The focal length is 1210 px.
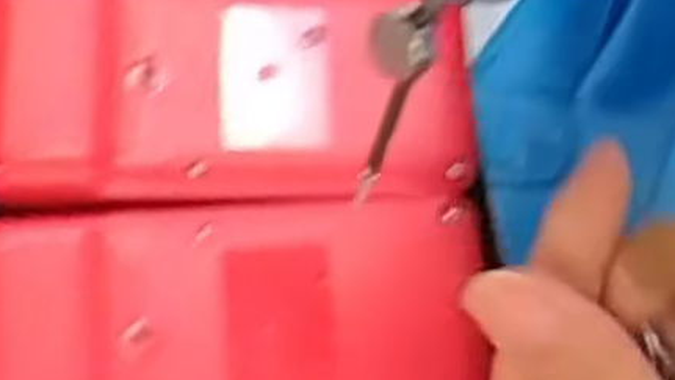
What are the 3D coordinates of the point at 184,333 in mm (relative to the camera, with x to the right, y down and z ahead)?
(-35, 33, 276)

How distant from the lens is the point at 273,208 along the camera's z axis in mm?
291

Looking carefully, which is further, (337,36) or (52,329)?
(337,36)

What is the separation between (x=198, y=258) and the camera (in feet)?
0.931

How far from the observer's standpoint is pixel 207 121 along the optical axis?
29.7 centimetres

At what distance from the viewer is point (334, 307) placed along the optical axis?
28.3 centimetres

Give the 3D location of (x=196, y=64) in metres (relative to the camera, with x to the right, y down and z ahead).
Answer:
(-0.035, -0.031, 0.302)

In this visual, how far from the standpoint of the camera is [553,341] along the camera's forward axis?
0.218 meters

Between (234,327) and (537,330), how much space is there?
0.281ft

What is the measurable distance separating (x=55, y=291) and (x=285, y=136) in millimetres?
66

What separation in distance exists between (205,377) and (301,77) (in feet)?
0.257

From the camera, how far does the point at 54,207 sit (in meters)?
0.288

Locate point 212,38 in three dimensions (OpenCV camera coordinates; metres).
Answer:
(-0.031, -0.038, 0.305)

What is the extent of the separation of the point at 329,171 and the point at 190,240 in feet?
0.124

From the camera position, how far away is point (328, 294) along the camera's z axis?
0.930 ft

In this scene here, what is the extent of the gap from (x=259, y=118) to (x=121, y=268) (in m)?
0.051

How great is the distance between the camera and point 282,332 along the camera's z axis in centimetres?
27.9

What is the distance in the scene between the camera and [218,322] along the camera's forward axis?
0.279m

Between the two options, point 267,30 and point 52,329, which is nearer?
point 52,329

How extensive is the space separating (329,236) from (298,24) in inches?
2.22
